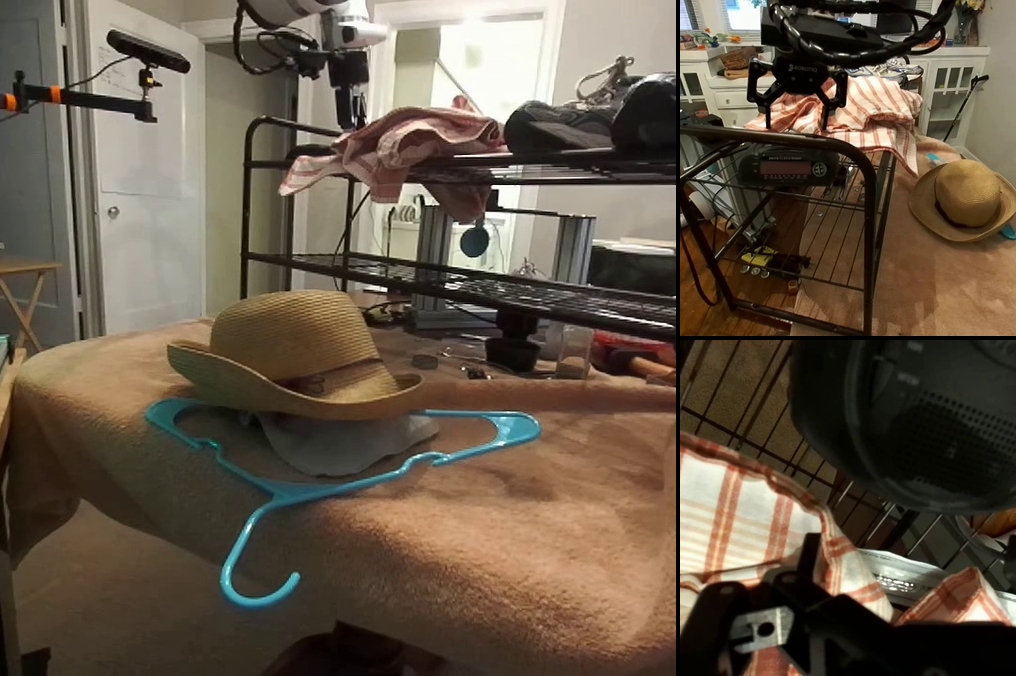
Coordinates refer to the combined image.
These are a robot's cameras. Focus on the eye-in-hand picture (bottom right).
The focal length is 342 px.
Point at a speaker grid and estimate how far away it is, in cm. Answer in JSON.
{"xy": [957, 434], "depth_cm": 12.8}
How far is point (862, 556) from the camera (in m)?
0.207
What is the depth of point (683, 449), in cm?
15.2
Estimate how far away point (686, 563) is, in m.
0.178
